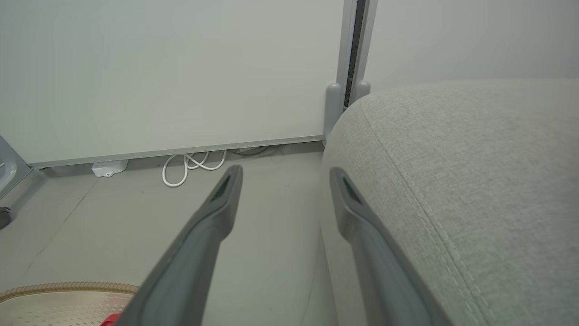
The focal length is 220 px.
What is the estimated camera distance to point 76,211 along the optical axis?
596 mm

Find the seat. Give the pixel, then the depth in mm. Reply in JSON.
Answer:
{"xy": [475, 171], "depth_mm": 161}

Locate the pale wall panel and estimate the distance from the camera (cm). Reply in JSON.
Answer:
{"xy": [171, 68], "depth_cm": 51.9}

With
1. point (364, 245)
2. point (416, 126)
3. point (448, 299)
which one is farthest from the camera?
point (416, 126)

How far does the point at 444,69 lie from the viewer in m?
0.59

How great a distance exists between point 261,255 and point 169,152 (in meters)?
0.42

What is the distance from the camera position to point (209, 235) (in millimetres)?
73

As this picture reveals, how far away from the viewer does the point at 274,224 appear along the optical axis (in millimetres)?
549

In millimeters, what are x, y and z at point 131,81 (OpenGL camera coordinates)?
(-381, 194, -527)

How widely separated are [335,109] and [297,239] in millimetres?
373

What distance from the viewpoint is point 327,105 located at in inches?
24.70

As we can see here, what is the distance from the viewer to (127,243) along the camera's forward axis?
20.45 inches

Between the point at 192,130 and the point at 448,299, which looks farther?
the point at 192,130

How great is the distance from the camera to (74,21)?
434mm

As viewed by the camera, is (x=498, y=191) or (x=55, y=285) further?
(x=55, y=285)

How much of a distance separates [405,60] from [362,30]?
151 millimetres

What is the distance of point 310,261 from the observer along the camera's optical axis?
18.68 inches

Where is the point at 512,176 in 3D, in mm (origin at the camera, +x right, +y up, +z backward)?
(159, -11, -149)

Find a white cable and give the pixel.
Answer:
(192, 164)

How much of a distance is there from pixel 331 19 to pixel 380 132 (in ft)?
1.26
